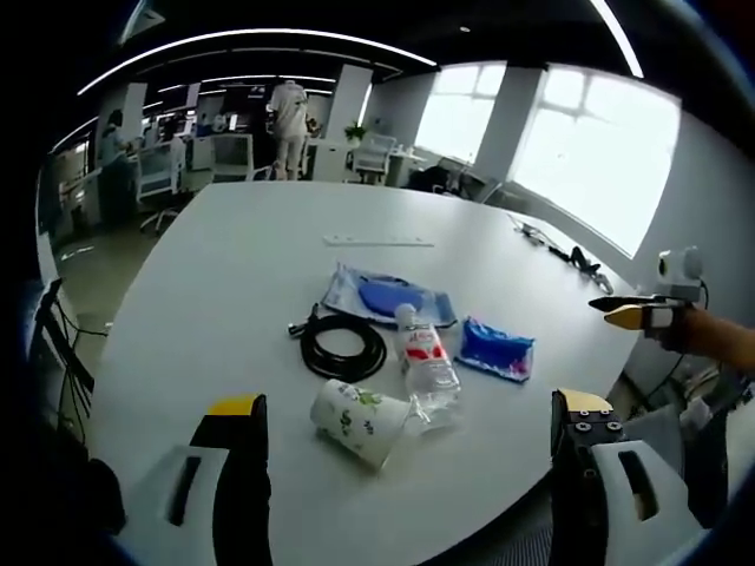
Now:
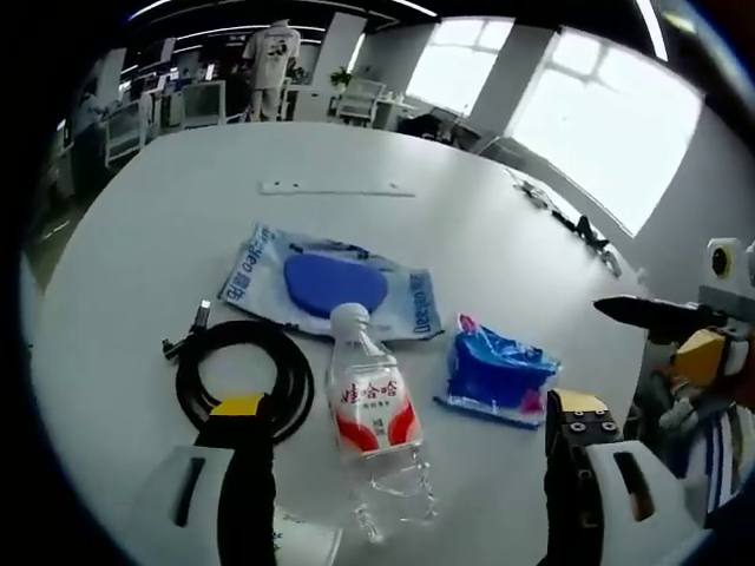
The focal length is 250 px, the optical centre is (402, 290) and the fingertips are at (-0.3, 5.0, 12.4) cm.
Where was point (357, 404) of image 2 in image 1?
[417, 341]
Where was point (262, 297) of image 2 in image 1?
[349, 304]
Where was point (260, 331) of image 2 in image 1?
[351, 322]
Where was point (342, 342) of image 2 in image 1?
[403, 326]
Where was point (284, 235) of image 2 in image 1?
[355, 270]
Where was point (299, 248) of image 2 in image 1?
[365, 278]
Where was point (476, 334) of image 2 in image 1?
[477, 327]
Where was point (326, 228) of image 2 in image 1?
[379, 267]
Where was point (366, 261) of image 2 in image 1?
[407, 287]
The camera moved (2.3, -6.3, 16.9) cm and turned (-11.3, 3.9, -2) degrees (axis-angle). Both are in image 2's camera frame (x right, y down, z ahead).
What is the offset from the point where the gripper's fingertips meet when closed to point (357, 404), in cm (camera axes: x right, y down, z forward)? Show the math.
Match in image 1: (417, 341)
Lens distortion: too large to triangulate
Depth ≈ 13.1 cm
Right of the camera ≈ -2.5 cm
Down from the camera ≈ 6.5 cm
From the fingertips = (right, down, depth) - fingertips = (-2.5, 6.5, 13.1) - (-0.3, 5.0, 12.4) = (-2.2, 1.5, 0.7) cm
If I closed now, would that point be between the fingertips? maybe
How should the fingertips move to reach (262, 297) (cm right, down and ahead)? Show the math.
Match in image 1: (349, 304)
Lens distortion: too large to triangulate
Depth ≈ 20.6 cm
Right of the camera ≈ -13.0 cm
Down from the camera ≈ 0.6 cm
From the fingertips = (right, down, depth) - fingertips = (-13.0, 0.6, 20.6) - (-0.3, 5.0, 12.4) = (-12.7, -4.4, 8.2) cm
If I closed now, would that point be between the fingertips? no
